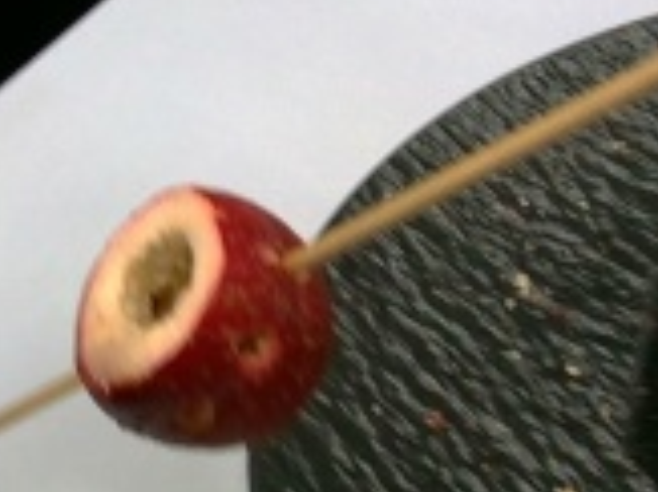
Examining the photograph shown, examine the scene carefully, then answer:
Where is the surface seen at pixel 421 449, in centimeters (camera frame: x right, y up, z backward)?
(2.0, -4.5, -19.7)

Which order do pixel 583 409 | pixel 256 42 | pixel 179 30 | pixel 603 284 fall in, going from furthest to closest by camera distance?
pixel 179 30, pixel 256 42, pixel 603 284, pixel 583 409

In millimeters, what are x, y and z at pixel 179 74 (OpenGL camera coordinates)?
(-70, 79, -402)

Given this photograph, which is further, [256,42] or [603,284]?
[256,42]

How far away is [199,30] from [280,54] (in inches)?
2.86

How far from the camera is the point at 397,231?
0.240 m

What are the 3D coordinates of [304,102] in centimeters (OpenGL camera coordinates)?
(-1.0, 5.5, -34.1)

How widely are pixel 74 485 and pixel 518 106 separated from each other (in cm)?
16.7

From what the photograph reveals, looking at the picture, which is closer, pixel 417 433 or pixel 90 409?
pixel 417 433

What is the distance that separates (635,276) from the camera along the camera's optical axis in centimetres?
20.9

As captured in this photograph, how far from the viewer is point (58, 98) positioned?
445mm

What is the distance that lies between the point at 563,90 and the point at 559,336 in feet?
0.251

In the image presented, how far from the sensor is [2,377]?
0.301 m

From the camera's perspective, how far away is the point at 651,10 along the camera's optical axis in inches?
11.50

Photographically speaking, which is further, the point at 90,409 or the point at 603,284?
the point at 90,409

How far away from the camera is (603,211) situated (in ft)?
0.738

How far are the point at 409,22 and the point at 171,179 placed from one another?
0.364 ft

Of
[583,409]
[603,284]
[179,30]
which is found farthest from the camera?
[179,30]

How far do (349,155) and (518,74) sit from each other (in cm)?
7.0

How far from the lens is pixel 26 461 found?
26.5cm

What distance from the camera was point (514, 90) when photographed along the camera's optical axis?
0.831 feet

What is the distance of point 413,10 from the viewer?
1.157ft

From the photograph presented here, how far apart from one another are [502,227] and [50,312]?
0.172m
